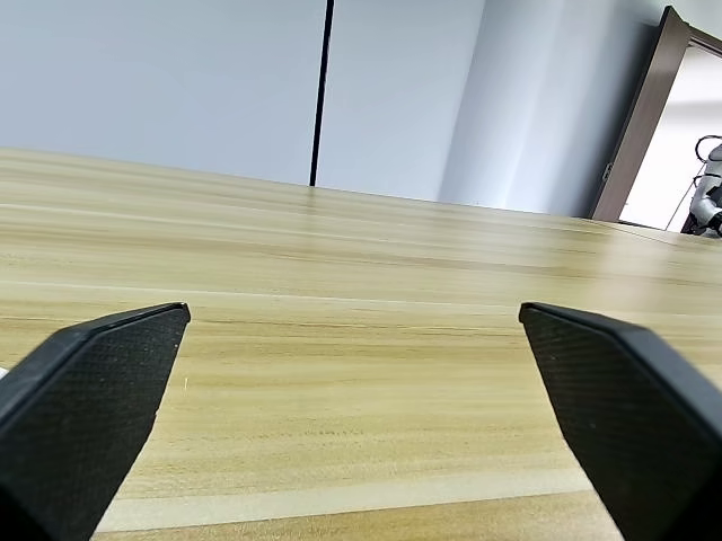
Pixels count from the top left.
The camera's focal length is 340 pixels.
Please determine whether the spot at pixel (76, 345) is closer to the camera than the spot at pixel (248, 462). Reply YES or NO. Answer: YES.
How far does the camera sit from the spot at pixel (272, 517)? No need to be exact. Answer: Approx. 11cm.
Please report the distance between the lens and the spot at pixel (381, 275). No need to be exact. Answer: Approx. 32cm.
